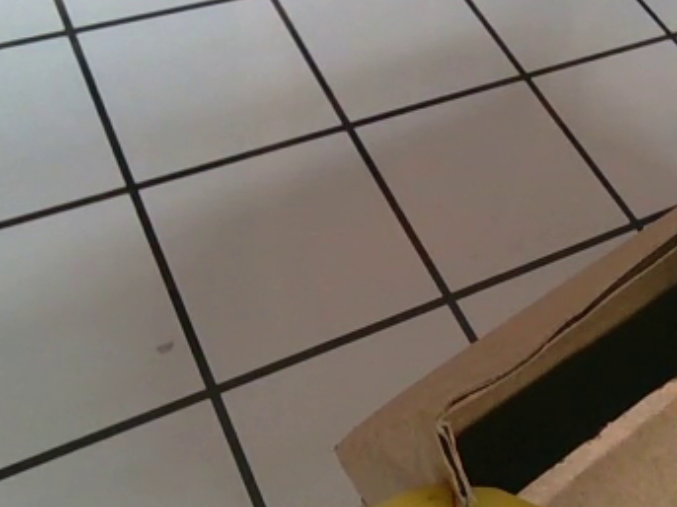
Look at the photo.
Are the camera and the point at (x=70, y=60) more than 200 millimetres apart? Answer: Yes
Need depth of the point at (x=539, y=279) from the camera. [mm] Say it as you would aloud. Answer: Three hundred twenty-seven millimetres
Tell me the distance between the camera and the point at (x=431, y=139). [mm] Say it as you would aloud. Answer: Three hundred sixty-six millimetres
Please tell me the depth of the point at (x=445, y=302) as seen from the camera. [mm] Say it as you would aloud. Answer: Three hundred eighteen millimetres
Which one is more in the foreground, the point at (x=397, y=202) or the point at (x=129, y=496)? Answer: The point at (x=129, y=496)
